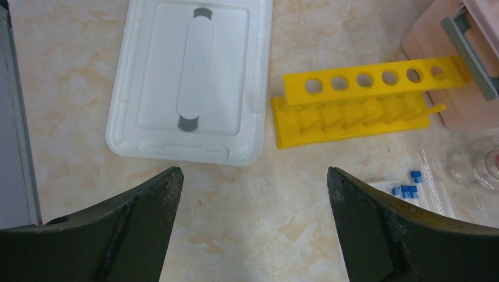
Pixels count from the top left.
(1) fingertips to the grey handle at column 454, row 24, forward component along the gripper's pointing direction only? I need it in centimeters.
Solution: ~20.2 centimeters.
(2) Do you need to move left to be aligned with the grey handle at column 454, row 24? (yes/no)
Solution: No.
